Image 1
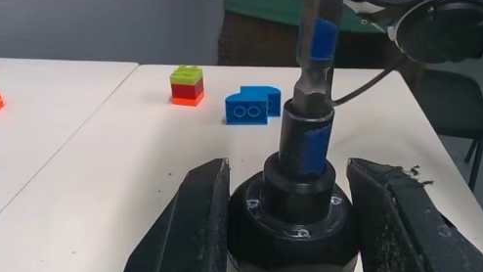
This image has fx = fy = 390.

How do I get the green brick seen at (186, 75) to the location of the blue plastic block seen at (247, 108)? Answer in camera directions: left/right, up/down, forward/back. 75 millimetres to the right, 42 millimetres down, 42 millimetres back
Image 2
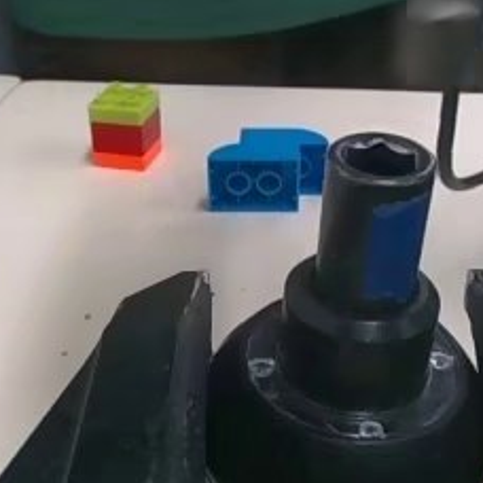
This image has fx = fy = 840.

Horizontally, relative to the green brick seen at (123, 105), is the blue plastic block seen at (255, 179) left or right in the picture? Right
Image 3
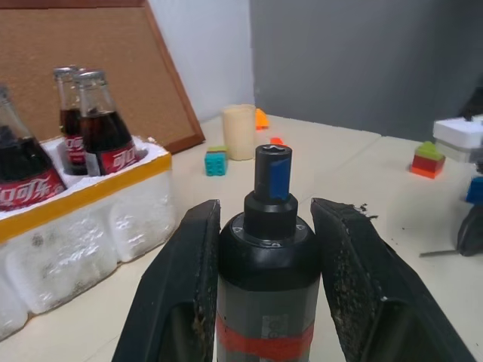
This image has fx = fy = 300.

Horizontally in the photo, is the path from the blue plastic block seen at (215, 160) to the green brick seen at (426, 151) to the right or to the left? Right
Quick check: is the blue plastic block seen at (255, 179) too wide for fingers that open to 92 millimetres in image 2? No
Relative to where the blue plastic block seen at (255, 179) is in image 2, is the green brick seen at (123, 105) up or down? Up
